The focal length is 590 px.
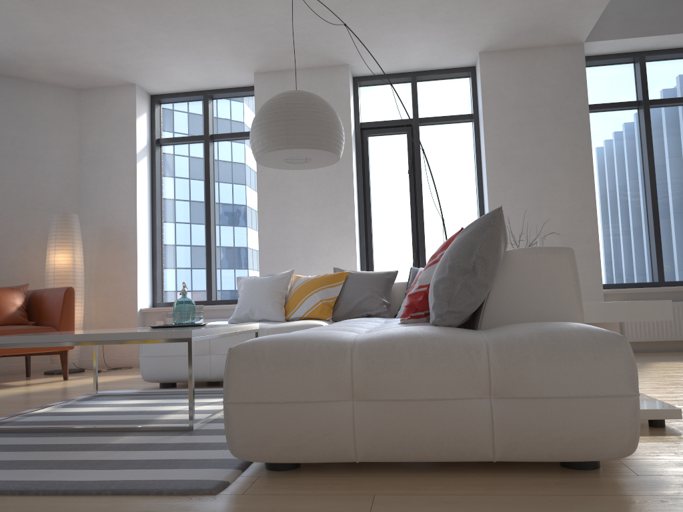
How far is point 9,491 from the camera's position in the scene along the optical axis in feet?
5.79

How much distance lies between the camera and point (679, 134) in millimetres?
6001

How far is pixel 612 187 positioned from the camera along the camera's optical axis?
6.05 metres

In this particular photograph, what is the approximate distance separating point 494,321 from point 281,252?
3907 mm

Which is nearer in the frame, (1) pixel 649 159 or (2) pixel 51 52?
(2) pixel 51 52

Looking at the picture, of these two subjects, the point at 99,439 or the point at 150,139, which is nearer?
the point at 99,439

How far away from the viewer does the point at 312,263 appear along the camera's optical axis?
5918 mm

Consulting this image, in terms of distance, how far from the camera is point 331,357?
1830 mm

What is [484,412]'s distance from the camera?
1750 millimetres

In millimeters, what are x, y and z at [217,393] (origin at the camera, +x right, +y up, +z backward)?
(-769, -852, -3658)

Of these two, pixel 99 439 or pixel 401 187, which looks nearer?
pixel 99 439

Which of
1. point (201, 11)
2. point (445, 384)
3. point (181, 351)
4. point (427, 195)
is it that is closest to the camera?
point (445, 384)

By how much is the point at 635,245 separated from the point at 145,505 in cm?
564

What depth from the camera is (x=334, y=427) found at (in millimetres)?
1801

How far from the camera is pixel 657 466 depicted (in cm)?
180

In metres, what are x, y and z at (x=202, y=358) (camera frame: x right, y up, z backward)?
(-0.96, -0.71, -4.09)

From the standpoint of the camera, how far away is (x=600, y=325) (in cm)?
281

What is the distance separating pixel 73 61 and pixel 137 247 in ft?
6.26

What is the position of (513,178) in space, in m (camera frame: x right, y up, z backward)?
(1.66, 0.75, -5.73)

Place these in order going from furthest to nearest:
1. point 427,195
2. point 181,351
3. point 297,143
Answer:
1. point 427,195
2. point 181,351
3. point 297,143

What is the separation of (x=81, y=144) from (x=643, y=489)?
20.5 ft

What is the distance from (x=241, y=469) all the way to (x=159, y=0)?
4029 mm

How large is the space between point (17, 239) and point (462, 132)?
4.69 meters
